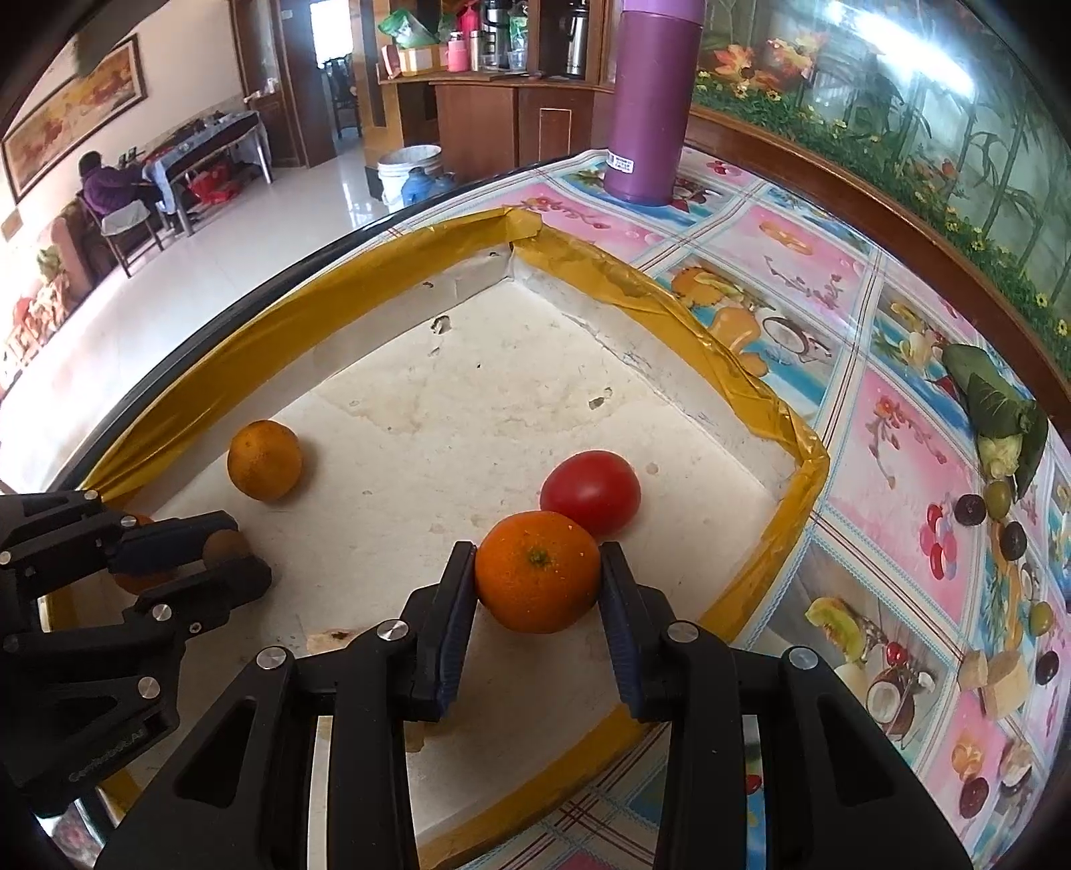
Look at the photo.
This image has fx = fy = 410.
Judging by the image, how wide do you think the orange @ column 537, row 563 is? (Unit: cm)
=> Approximately 3.3 cm.
Which of these is closer to the viewer: the tomato @ column 593, row 487 or the purple flask?
=> The tomato.
distance the purple flask @ column 660, row 122 and the tomato @ column 593, row 487
(Unit: cm)
=> Approximately 29.9 cm.
